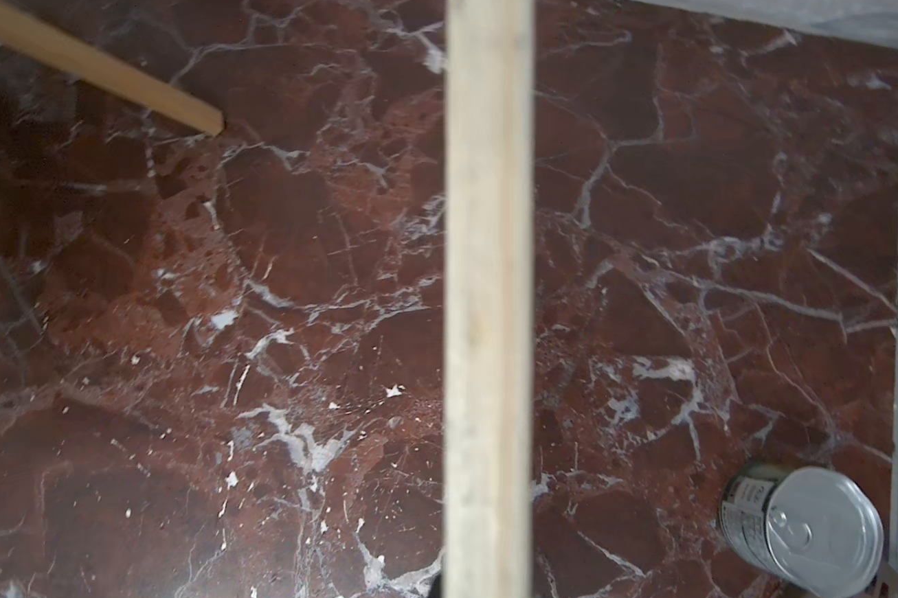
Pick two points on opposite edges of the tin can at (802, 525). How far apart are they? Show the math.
True span ≈ 7.5 cm
Edges: (778, 576), (830, 470)
Span in pixels = √((830 - 778)² + (576 - 470)²) = 118 px
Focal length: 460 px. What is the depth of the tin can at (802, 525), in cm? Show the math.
Depth = focal length × true span / span in pixels = 460 × 7.5 / 118 = 29.2 cm
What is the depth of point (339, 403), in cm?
38.2
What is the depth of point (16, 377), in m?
0.387
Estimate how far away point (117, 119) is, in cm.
43.0
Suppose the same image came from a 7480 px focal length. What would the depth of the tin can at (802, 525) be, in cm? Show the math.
Depth = focal length × true span / span in pixels = 7480 × 7.5 / 118 = 475.4 cm
